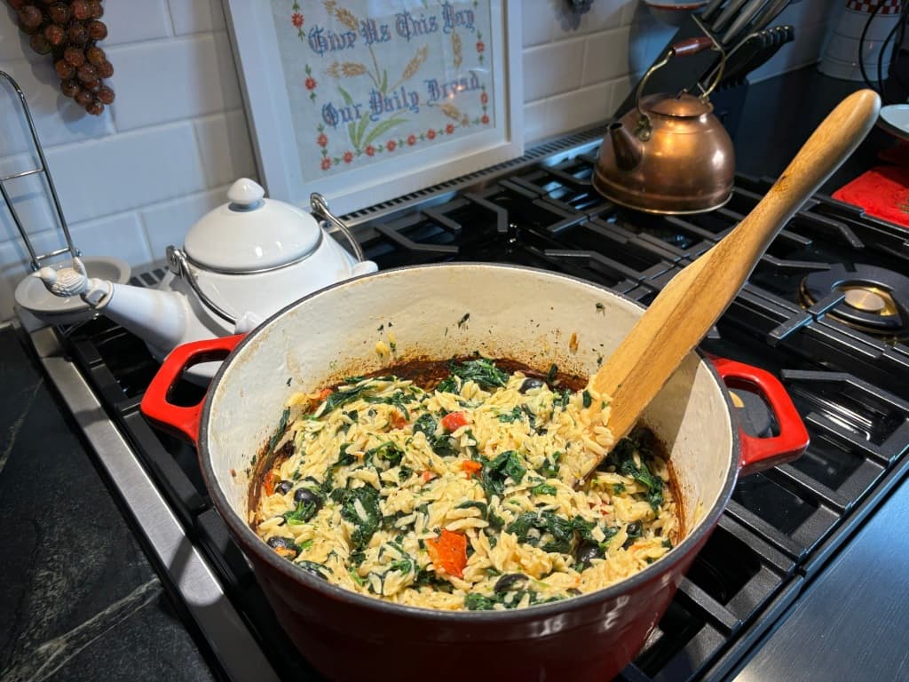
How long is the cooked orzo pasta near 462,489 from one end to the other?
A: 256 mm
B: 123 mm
A
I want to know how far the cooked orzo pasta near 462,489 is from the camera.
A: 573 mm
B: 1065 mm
A
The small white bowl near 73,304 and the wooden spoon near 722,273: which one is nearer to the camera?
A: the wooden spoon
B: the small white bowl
A
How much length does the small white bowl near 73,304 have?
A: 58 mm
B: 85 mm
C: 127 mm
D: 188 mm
B
